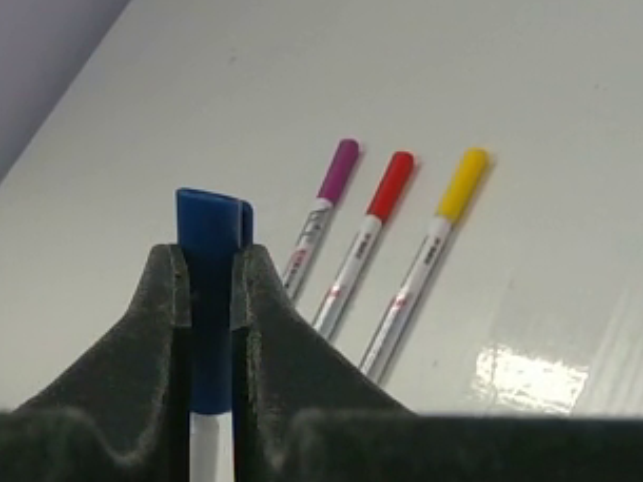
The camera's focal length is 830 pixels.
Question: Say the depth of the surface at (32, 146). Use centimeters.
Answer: 76.3 centimeters

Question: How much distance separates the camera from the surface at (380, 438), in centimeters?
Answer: 3.6 centimeters

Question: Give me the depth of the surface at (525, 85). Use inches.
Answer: 17.7 inches

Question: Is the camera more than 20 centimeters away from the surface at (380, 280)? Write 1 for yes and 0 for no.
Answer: 1

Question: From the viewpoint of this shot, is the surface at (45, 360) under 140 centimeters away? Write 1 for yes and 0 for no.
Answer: 1

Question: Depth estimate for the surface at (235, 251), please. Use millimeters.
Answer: 140 millimeters

